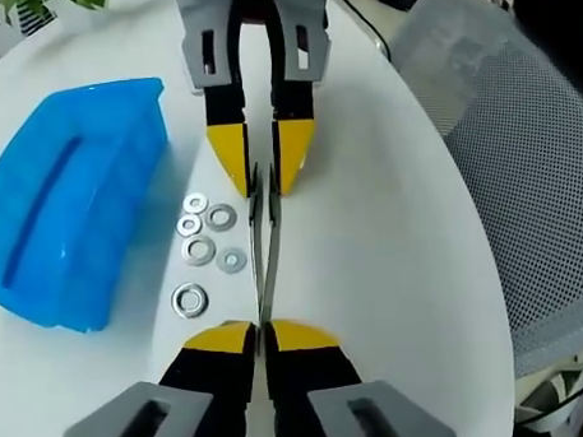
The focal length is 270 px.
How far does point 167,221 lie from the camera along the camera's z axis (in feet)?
0.506

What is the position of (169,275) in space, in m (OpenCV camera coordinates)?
(-0.067, 0.033, 0.136)

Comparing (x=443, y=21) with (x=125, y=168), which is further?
(x=443, y=21)

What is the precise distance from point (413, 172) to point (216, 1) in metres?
0.183

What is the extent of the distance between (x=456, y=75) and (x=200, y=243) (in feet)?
1.172

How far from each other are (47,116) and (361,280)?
26.3 cm

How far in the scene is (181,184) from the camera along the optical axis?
0.170m

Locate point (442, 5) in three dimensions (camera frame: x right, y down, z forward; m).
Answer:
(0.221, -0.280, 0.238)

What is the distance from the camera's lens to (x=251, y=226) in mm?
159

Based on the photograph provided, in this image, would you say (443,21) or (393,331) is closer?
(393,331)

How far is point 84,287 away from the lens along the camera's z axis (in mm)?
95

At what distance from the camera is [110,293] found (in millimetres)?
120

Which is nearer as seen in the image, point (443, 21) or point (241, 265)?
point (241, 265)

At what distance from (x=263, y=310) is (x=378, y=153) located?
0.148 metres

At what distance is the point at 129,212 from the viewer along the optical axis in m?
0.139

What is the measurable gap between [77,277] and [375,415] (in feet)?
0.400

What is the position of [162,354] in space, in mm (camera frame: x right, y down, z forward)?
(-62, 71, 113)

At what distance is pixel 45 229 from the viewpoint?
133mm

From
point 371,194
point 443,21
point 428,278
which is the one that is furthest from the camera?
point 443,21

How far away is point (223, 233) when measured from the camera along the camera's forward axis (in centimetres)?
15.4

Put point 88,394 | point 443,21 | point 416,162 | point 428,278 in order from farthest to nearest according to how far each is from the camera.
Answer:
1. point 443,21
2. point 416,162
3. point 428,278
4. point 88,394

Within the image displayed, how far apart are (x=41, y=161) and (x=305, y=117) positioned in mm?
207

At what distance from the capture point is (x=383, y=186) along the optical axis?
186mm
